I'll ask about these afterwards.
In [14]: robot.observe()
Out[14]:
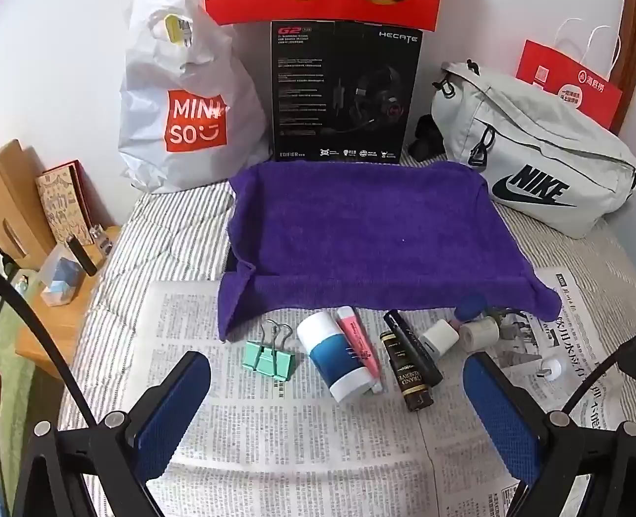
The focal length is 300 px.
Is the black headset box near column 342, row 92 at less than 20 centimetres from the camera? no
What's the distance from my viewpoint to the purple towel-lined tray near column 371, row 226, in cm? 37.0
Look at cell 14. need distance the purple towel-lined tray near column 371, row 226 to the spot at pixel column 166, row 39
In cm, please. 33.3
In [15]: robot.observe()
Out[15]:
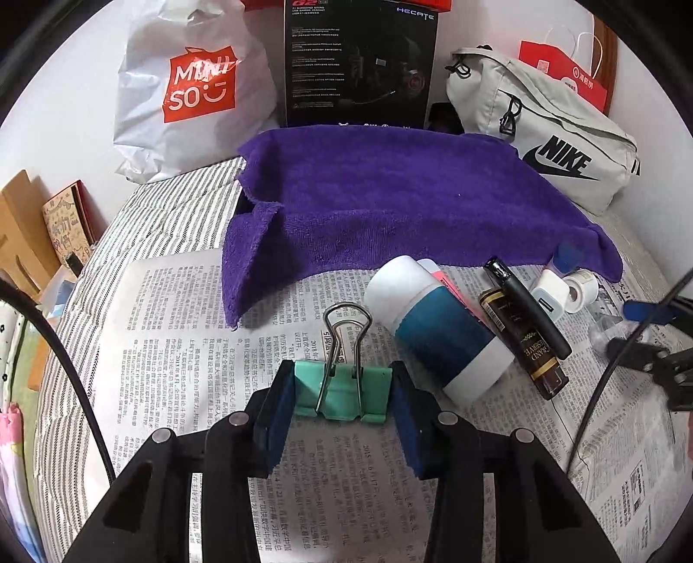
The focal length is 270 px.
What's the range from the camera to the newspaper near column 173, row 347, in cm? 12.6
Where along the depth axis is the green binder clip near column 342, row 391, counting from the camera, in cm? 10.7
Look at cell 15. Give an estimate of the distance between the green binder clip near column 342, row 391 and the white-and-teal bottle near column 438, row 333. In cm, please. 4.7
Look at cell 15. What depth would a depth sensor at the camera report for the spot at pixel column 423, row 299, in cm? 11.3
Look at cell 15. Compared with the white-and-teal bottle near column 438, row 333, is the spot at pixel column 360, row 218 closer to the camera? no
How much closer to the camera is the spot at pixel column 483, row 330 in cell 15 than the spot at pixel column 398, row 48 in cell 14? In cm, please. 23.4
